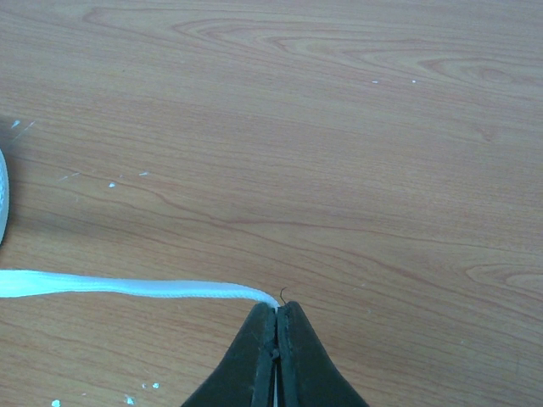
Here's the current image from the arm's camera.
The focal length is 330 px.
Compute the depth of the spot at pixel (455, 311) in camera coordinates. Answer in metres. 0.213 m
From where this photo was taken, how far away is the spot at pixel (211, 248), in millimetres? 227 mm
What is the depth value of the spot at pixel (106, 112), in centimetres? 27.6 cm
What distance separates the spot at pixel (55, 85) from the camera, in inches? 11.3 in
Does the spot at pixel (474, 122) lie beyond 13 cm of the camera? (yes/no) yes
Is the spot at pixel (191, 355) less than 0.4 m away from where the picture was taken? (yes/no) yes
